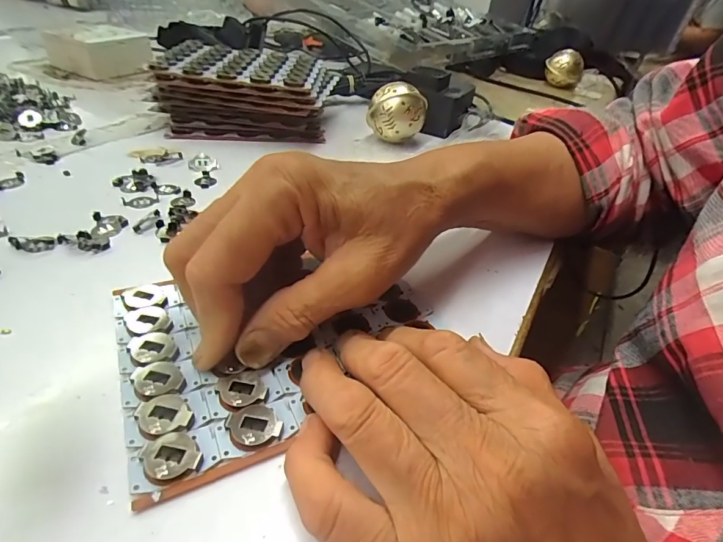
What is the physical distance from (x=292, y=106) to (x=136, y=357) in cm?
26.7

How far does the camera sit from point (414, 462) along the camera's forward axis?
127 millimetres

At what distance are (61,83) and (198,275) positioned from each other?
1.541 ft

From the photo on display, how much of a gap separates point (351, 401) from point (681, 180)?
257 mm

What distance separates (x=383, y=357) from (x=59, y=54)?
0.590m

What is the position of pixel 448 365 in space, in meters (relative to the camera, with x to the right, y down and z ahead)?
(0.031, 0.034, 0.151)

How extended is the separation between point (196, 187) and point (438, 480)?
0.900ft

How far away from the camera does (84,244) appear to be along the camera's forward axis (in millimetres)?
247

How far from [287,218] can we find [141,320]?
9.5 cm

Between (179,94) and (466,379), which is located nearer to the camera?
(466,379)

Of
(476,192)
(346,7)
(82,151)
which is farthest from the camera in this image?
(346,7)

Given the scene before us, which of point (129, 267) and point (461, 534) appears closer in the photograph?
point (461, 534)

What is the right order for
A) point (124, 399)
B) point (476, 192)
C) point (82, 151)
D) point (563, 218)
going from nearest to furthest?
point (124, 399) < point (476, 192) < point (563, 218) < point (82, 151)

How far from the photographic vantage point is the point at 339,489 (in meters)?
0.128

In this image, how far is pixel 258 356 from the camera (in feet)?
0.589

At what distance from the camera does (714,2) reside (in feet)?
5.254

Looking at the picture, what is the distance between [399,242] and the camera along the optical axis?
0.177 m

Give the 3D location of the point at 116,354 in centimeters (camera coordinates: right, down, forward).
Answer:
(-10.9, 3.7, 18.6)

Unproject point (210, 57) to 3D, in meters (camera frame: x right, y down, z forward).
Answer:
(-0.148, -0.210, 0.408)

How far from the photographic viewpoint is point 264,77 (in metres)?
0.373

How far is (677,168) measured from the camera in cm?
25.9

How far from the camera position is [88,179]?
0.313 m

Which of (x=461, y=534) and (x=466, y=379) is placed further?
(x=466, y=379)
